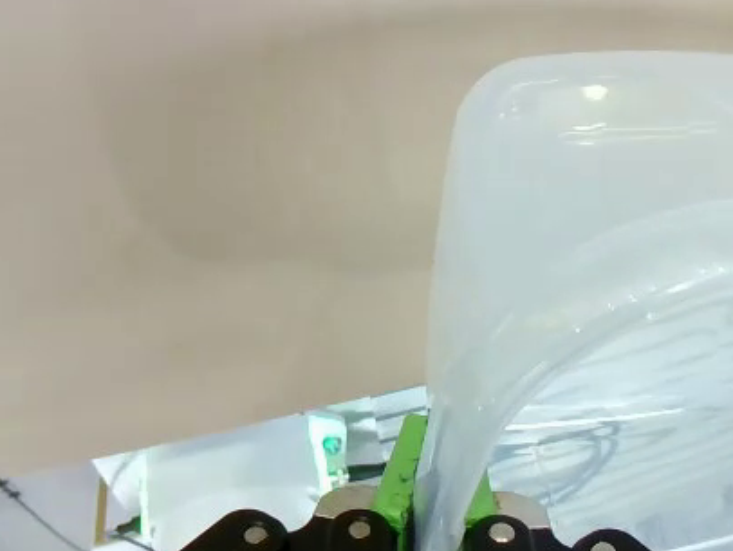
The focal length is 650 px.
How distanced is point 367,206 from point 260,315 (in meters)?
0.071

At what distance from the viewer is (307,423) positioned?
496mm

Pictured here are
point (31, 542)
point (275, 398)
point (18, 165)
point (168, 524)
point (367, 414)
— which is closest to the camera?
point (18, 165)

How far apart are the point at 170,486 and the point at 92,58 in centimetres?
31.8

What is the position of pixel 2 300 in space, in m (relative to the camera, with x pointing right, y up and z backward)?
(-0.166, -0.010, -0.267)

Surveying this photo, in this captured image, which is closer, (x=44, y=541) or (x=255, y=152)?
(x=255, y=152)

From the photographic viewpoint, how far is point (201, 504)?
0.417 metres

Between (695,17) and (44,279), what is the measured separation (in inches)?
12.29

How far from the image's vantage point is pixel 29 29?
21.0 centimetres

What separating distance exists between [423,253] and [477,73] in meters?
0.086

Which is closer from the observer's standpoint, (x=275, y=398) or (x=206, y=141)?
(x=206, y=141)

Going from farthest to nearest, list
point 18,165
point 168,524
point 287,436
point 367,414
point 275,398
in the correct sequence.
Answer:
1. point 367,414
2. point 287,436
3. point 168,524
4. point 275,398
5. point 18,165

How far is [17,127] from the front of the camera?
0.228 meters

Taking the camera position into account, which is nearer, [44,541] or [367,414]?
[367,414]

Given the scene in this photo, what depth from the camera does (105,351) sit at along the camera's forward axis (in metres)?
0.293

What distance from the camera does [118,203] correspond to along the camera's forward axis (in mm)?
255

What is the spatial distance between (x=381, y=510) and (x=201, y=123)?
0.569ft

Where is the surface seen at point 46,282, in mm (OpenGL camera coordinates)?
(-142, -2, -267)

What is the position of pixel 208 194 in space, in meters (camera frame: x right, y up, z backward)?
(-0.065, 0.033, -0.261)

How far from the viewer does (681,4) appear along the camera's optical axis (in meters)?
0.248

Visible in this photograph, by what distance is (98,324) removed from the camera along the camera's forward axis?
0.931ft

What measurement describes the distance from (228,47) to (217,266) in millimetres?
96

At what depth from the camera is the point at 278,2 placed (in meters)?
0.225
